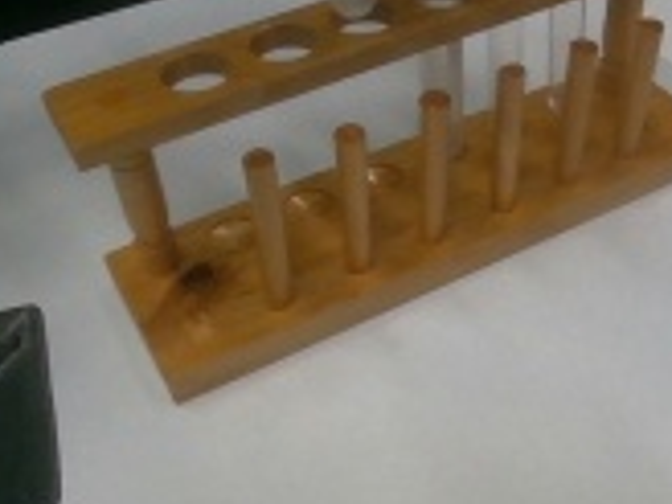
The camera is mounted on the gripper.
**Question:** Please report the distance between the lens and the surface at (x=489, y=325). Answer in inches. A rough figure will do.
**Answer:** 12 inches

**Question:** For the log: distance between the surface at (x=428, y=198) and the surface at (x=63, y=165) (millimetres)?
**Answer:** 177 millimetres

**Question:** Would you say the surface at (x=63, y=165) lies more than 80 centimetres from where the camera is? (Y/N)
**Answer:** N

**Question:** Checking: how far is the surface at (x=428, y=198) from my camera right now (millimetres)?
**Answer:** 304 millimetres

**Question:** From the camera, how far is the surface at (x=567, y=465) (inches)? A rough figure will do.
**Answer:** 10 inches

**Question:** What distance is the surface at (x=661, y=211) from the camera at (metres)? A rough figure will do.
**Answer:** 0.34 metres

